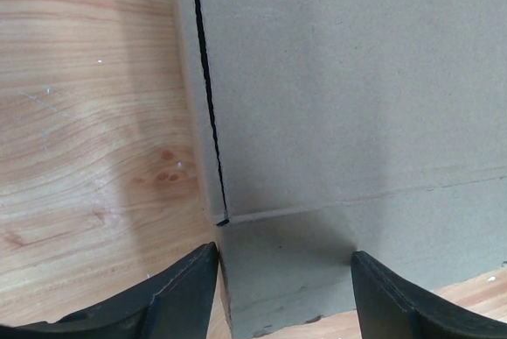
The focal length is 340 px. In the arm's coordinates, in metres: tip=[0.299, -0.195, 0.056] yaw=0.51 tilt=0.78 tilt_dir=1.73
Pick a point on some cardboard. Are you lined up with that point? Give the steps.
Cardboard: pixel (387, 129)
Where the gripper would land, going straight down: (283, 253)
Gap right in the image ≈ 0.042 m
Gap up in the image ≈ 0.054 m
Image right, in the arm's axes = (cos(yaw), sin(yaw)) = (cos(0.51), sin(0.51)) = (0.873, 0.488)
Image up, in the arm's axes = (-sin(yaw), cos(yaw)) = (-0.488, 0.873)
Move = gap right · image right + gap up · image up = 0.042 · (0.873, 0.488) + 0.054 · (-0.488, 0.873) = (0.010, 0.068) m
New position = tip + move = (0.299, -0.195) + (0.010, 0.068) = (0.309, -0.127) m
Length of the move = √(0.010² + 0.068²) = 0.069 m
Lined up (within 0.02 m)? 0.069 ≥ 0.02, so no
